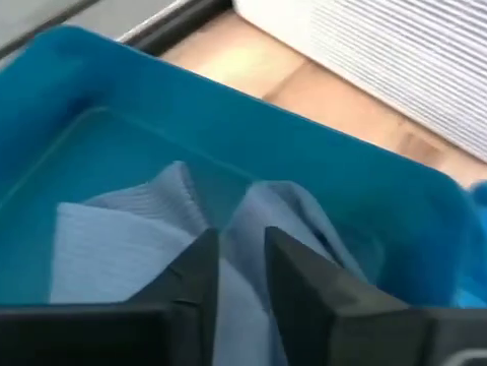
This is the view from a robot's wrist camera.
1. farther from camera: the spot at pixel (252, 256) or the spot at pixel (211, 31)?
spot at pixel (211, 31)
2. I want to know how far the pale blue-grey cloth located at (123, 255) is from the camera. Use centimeters.
18
3. What's the camera depth reading for the spot at pixel (6, 158), in centimeters?
20
4. Depth estimate for the spot at pixel (192, 101), please. Use centimeters.
20
